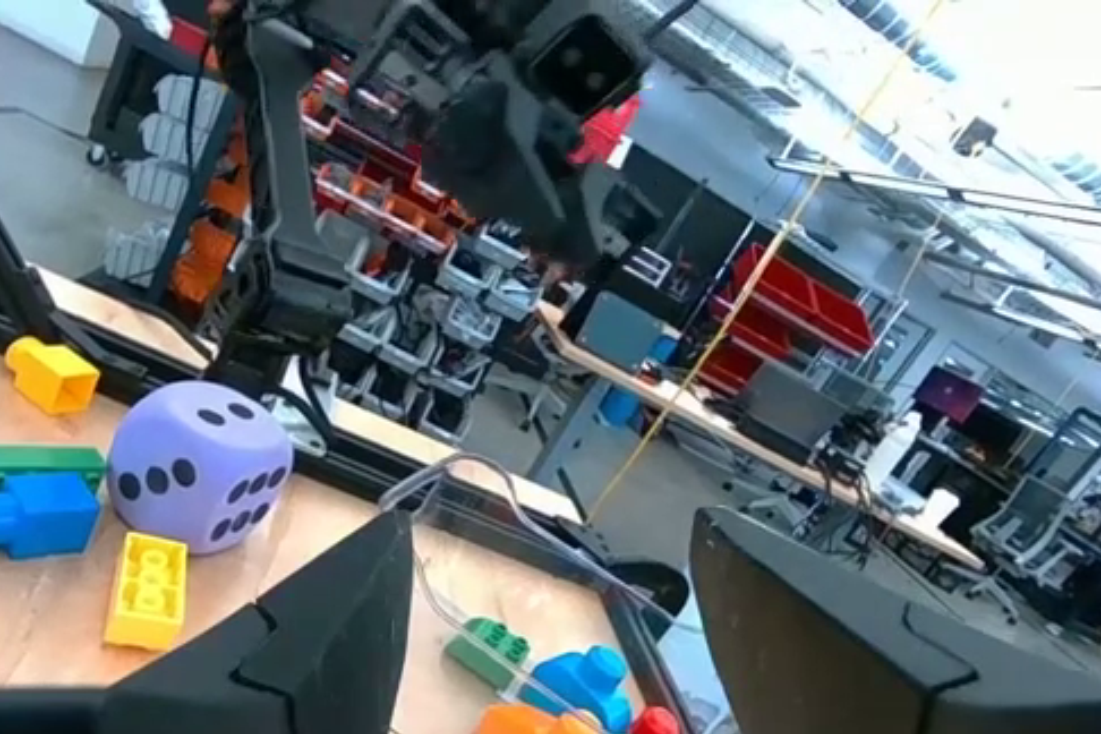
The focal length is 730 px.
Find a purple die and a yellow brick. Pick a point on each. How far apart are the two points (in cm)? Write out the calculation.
Purple die: at (200, 454), depth ≈ 41.2 cm
Yellow brick: at (146, 608), depth ≈ 35.7 cm
Gap across the image ≈ 7.3 cm
Depth gap = 41.2 − 35.7 = 5.5 cm
Distance = √(gap across the image² + depth gap²) = √(7.3² + 5.5²) = 9.1 cm
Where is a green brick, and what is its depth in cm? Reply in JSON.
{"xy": [1, 461], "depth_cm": 38.0}
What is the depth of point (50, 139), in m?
3.775
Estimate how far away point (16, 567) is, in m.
0.368
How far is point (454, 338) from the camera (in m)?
2.242
